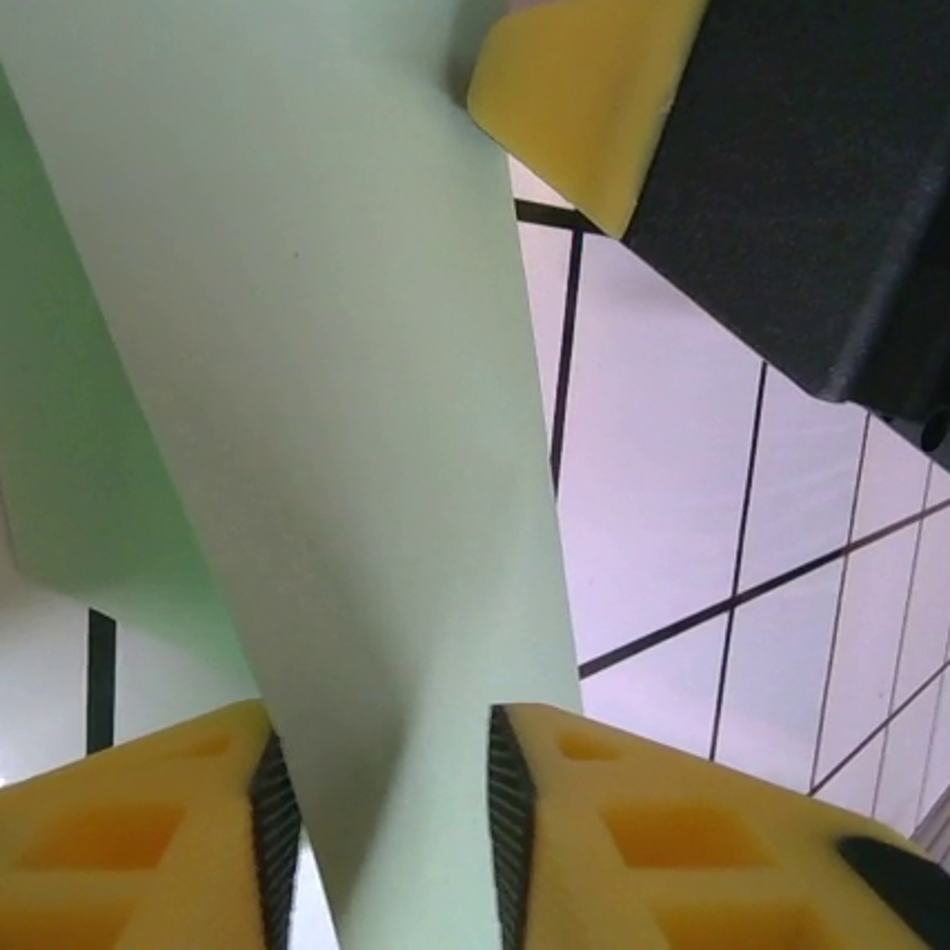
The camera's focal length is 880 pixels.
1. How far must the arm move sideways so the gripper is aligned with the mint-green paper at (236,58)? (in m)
0.021 m to the left.
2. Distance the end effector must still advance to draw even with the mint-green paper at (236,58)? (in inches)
~2.2 in.
